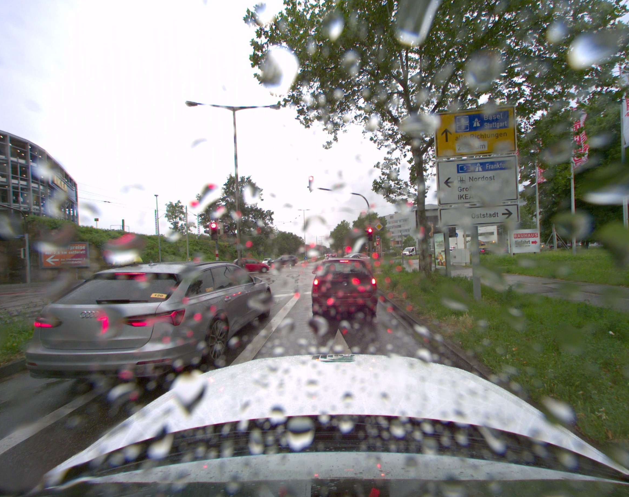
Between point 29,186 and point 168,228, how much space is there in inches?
1574

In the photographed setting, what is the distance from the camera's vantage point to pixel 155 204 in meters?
36.7

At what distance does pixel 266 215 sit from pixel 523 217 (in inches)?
2475

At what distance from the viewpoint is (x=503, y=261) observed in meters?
17.8

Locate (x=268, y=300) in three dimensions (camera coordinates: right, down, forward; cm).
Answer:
(-116, 132, 679)

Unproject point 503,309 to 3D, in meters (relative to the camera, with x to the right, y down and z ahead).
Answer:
(4.15, 1.32, 5.50)

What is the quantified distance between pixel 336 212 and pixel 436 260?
34.8ft

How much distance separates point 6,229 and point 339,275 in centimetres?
3960

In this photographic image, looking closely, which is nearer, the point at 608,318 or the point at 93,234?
the point at 608,318

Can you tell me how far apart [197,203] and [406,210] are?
64.3 m

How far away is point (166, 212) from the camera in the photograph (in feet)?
153

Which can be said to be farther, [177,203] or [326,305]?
[177,203]

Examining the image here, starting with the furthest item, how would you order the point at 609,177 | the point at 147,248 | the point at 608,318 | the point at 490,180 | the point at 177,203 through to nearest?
1. the point at 177,203
2. the point at 147,248
3. the point at 609,177
4. the point at 490,180
5. the point at 608,318

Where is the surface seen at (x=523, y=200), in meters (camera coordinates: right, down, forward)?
(5.10, -1.16, 6.14)

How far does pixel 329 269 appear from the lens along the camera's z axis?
20.4ft

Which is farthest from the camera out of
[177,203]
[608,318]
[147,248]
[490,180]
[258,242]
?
[258,242]

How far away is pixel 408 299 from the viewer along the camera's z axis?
7.51 meters

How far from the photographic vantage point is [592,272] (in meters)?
10.2

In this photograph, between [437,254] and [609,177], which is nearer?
[437,254]

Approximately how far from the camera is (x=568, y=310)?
189 inches

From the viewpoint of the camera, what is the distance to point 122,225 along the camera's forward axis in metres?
43.1

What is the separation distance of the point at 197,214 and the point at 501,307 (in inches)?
2727

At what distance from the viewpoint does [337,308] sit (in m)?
6.07
